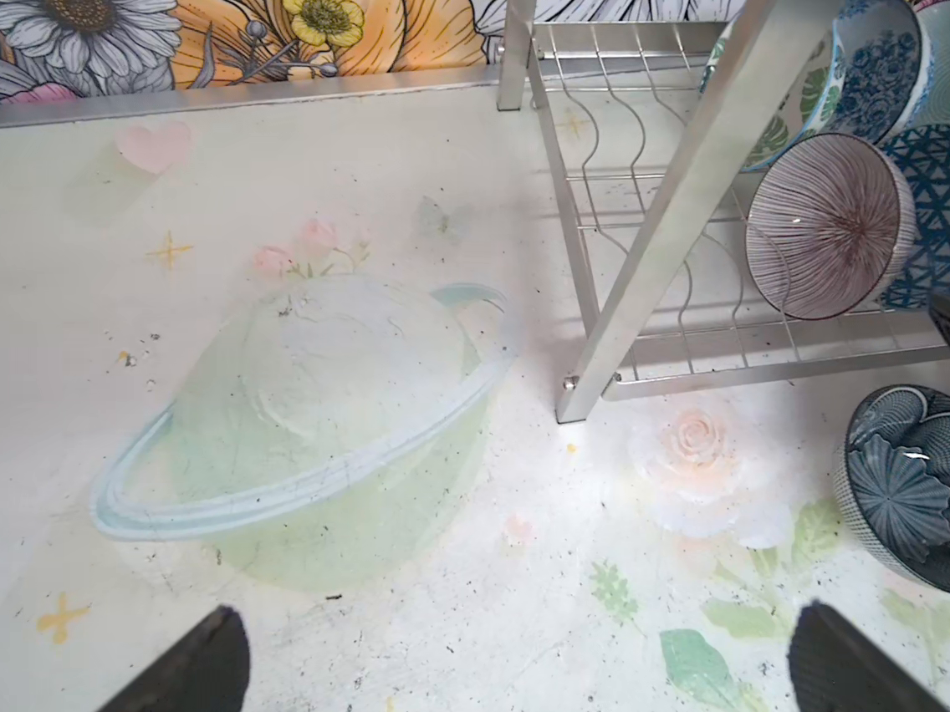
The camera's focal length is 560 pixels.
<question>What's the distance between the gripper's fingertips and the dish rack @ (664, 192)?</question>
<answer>143 mm away.</answer>
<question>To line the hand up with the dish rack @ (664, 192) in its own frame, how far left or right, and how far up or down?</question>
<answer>Shift 50 mm right and 39 mm up.</answer>
